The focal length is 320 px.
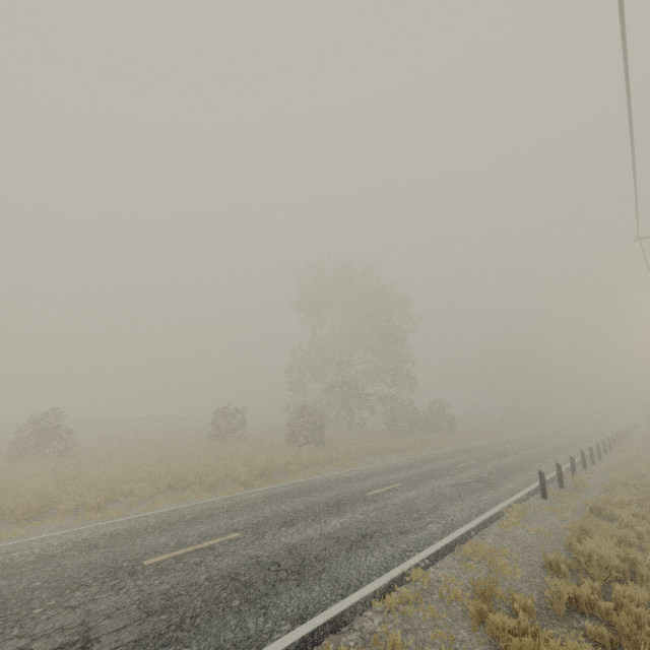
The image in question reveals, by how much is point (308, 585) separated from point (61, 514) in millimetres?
8915

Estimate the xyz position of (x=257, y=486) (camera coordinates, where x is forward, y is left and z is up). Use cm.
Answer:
(1355, 282, -675)

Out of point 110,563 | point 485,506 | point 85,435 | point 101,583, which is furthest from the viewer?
point 85,435

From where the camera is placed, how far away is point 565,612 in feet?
19.0

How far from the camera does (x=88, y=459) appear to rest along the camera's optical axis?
18.6 m

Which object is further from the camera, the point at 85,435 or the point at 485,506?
the point at 85,435

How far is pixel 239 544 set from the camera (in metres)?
7.69

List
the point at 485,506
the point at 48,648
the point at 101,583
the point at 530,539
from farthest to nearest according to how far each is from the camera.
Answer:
the point at 485,506, the point at 530,539, the point at 101,583, the point at 48,648

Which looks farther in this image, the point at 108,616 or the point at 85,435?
the point at 85,435

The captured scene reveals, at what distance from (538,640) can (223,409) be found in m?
24.0

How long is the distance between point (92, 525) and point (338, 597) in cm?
750

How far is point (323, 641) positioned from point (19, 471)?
16191 millimetres

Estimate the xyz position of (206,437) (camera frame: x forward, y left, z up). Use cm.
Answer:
(2642, 962, -912)

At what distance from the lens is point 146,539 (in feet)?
26.1

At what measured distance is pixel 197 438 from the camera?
91.9 ft

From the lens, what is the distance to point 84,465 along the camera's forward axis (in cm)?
1683

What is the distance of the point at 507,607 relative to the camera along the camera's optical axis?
5.90 metres

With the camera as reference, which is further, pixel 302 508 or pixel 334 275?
pixel 334 275

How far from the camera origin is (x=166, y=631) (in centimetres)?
491

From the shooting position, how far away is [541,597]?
6.21 metres

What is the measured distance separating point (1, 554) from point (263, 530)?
5793 mm
